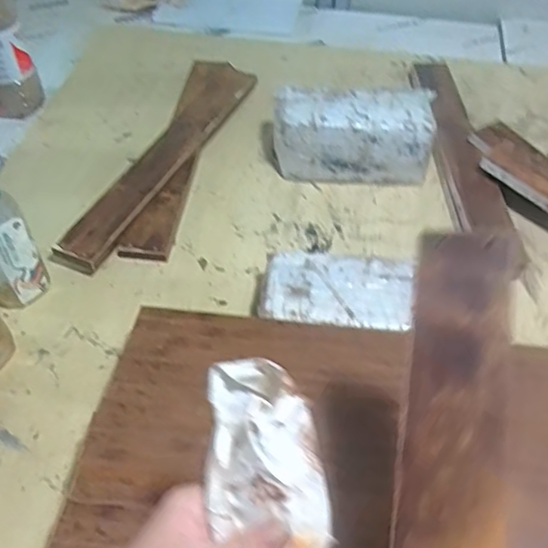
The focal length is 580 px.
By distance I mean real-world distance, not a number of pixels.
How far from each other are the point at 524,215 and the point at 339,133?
0.276m

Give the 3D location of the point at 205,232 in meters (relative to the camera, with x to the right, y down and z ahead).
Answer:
(-0.090, -0.054, 0.767)

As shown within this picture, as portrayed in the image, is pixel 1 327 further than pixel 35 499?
Yes

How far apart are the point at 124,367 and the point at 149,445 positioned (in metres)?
0.088

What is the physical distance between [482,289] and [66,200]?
22.49 inches

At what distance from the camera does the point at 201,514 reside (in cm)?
33.4

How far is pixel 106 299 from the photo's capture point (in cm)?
68.9

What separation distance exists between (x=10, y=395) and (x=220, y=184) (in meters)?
0.389

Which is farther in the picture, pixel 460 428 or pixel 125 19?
pixel 125 19

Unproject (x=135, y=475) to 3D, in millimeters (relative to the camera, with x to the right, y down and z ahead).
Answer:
(-119, 173, 498)

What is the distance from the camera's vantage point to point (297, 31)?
45.87 inches

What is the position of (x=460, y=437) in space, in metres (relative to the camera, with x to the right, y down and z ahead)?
(0.109, 0.095, 0.339)

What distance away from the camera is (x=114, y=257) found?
0.729m

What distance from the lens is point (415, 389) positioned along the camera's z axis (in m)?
0.355

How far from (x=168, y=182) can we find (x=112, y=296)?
0.630 feet

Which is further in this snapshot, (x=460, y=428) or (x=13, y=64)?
(x=13, y=64)

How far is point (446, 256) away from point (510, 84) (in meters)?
0.791

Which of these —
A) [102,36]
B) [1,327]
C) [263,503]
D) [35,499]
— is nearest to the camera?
[263,503]

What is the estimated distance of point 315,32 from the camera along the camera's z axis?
1.164m

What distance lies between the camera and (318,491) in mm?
370

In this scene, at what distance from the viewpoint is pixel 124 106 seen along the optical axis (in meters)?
0.935

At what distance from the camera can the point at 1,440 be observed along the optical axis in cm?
57.5

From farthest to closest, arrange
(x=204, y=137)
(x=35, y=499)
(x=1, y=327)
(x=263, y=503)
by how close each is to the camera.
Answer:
(x=204, y=137) > (x=1, y=327) > (x=35, y=499) > (x=263, y=503)
